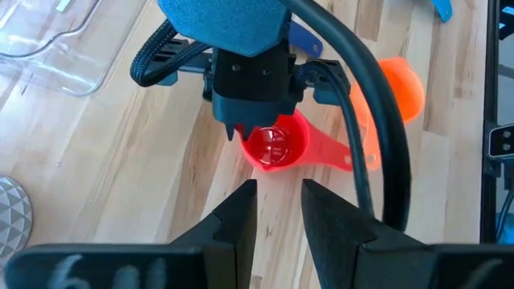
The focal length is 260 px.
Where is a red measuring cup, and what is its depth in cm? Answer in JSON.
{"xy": [290, 144], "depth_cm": 31.2}
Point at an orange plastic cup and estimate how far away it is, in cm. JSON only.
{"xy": [404, 80], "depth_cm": 33.7}
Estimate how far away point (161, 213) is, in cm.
30.5
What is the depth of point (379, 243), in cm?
5.8
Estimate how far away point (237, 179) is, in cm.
32.6
